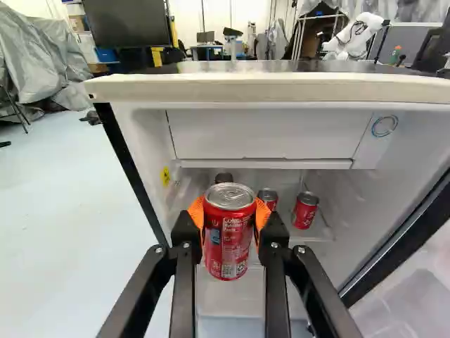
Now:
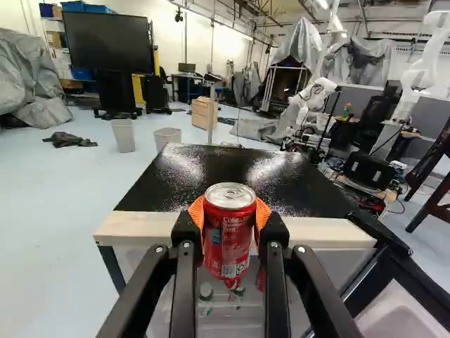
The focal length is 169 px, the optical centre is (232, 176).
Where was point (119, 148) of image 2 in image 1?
hidden
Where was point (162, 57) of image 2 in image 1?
[179, 30]
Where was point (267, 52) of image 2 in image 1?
[294, 5]
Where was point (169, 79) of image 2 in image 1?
[189, 52]
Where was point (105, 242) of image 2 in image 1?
[101, 99]
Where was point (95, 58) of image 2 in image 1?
[115, 35]
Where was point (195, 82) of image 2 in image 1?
[215, 51]
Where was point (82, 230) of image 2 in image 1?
[119, 191]
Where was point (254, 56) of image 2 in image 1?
[278, 13]
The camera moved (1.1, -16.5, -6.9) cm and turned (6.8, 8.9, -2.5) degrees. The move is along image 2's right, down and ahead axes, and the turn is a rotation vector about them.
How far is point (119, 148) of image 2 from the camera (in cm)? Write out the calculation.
Match in image 1: hidden, so can't triangulate
Estimated depth ≈ 227.4 cm
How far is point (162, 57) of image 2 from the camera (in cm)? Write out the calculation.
Match in image 1: (179, 30)
Lens distortion: small
With the camera's turn undone = (179, 30) rotated by (-6.8, -8.9, 2.5) degrees = (161, 52)
Parallax in y = 52 − 57 = -5 px, too small to triangulate
Estimated depth ≈ 587.4 cm
